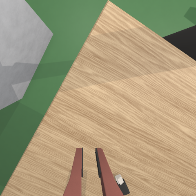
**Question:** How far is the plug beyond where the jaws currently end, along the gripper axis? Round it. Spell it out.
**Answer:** five centimetres

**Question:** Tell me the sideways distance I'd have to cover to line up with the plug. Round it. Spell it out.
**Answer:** right: seven centimetres

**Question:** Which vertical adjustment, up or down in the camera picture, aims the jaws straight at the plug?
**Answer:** down

